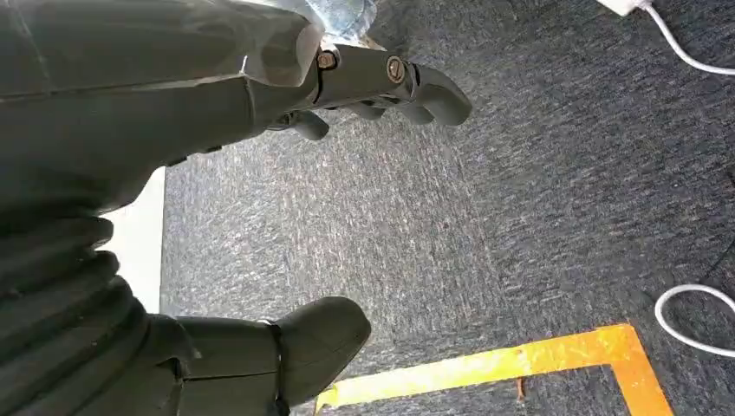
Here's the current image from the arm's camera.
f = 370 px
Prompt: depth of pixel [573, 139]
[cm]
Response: 57.8 cm

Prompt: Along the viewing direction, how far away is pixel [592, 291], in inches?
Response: 20.5 in

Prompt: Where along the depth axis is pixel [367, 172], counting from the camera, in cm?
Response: 80.8 cm

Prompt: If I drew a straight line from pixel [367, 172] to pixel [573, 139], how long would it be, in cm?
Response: 40.0 cm

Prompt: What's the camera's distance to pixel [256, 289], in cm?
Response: 93.4 cm

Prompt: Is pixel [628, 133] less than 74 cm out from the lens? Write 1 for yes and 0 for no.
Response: 1

